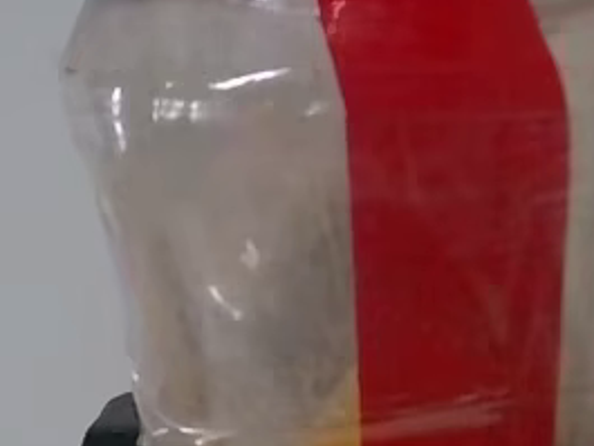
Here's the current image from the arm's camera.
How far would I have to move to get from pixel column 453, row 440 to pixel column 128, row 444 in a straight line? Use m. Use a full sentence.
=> The vector from pixel column 453, row 440 to pixel column 128, row 444 has a length of 0.03 metres.
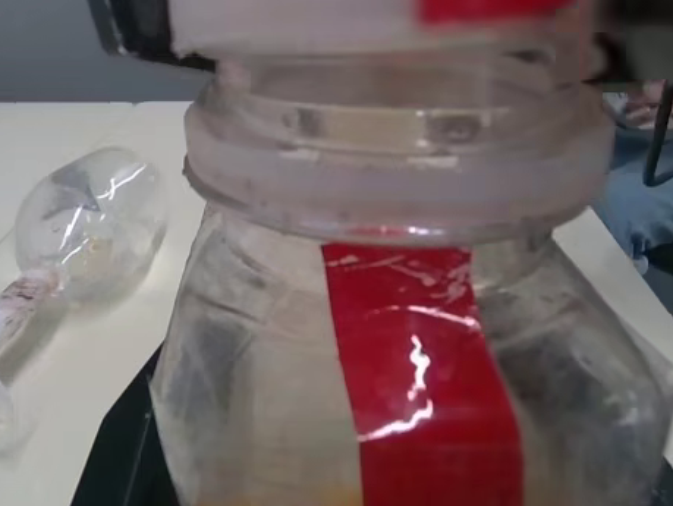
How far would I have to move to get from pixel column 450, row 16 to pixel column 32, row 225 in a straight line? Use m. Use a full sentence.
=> The vector from pixel column 450, row 16 to pixel column 32, row 225 has a length of 0.31 metres.
